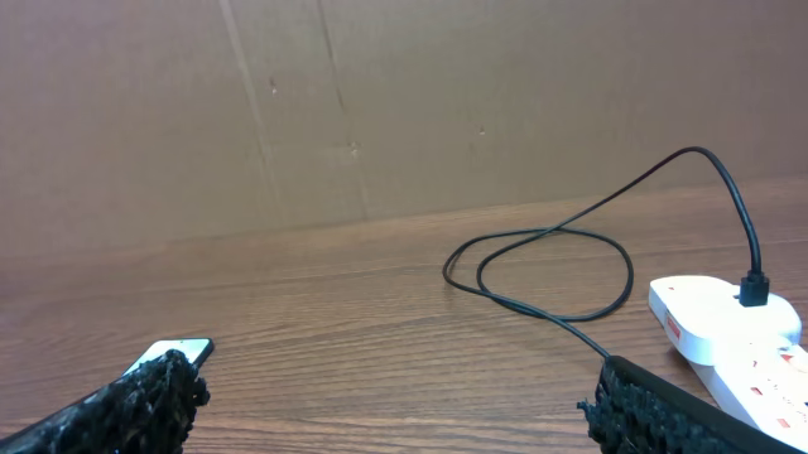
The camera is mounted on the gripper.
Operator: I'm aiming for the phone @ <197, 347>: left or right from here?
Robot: left
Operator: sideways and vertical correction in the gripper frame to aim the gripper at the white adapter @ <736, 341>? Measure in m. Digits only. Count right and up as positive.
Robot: (0.210, -0.101)
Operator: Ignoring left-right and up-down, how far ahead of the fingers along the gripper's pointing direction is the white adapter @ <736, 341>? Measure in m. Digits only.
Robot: 0.131
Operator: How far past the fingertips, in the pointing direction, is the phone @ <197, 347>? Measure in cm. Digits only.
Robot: 25.3
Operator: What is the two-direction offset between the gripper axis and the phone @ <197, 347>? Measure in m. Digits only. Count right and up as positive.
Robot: (-0.209, -0.215)
